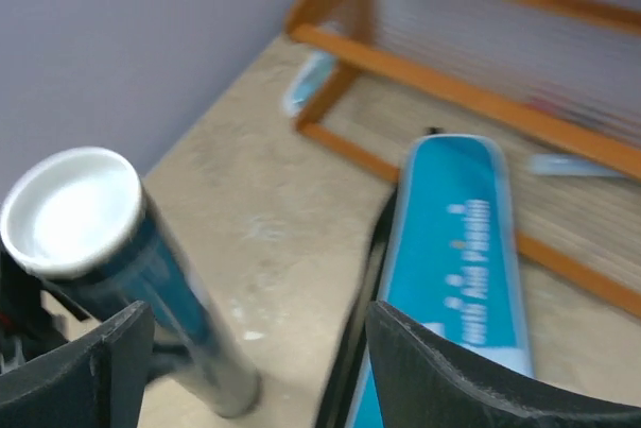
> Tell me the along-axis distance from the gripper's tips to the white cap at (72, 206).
9.2 centimeters
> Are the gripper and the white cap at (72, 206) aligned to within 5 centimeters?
no
